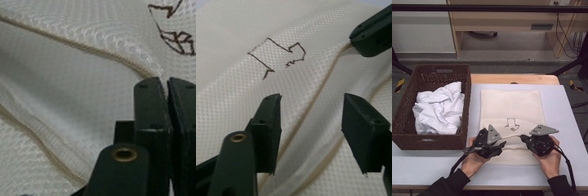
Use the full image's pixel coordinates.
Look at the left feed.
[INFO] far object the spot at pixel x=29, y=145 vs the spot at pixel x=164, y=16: The spot at pixel x=164, y=16.
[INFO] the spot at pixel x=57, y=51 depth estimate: 0.17m.
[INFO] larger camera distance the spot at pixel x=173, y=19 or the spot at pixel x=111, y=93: The spot at pixel x=173, y=19.
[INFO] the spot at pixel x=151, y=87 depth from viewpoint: 0.10m.
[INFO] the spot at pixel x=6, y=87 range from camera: 0.16m.
